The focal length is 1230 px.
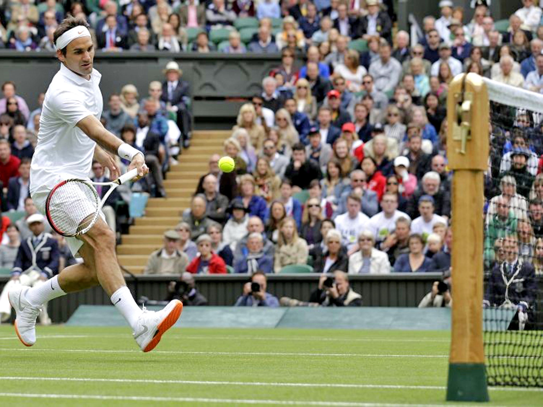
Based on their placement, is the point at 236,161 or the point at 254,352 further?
the point at 236,161

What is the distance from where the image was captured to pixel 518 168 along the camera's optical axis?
9.41m

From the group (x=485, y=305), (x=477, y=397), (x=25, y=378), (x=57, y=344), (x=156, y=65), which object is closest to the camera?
(x=477, y=397)

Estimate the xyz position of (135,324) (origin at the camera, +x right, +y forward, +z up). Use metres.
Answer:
(-0.96, 8.73, -0.86)

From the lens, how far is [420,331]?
604 inches

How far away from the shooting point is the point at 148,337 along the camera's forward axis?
8.69 meters

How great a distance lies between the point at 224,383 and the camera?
695 cm

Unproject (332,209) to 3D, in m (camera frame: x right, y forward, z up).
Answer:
(1.01, 20.22, -0.10)

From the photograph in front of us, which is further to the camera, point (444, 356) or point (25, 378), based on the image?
point (444, 356)

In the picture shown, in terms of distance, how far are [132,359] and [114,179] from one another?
1.33 m

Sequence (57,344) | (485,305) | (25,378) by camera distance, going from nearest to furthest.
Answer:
(25,378) < (485,305) < (57,344)

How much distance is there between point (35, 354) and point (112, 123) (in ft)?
46.5

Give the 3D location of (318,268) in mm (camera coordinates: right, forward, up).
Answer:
(717, 18891, -993)

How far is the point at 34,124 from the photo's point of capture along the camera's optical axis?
24188mm

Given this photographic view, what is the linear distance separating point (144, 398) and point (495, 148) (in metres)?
2.89

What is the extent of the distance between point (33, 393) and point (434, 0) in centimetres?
2421

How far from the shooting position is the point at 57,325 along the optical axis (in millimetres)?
18484

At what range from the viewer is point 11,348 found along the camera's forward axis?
10.5 metres

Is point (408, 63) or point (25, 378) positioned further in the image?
point (408, 63)

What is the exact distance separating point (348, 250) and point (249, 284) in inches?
76.6

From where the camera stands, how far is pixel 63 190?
898cm

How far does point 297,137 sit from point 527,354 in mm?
13643

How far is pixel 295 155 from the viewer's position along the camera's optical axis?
70.1 ft
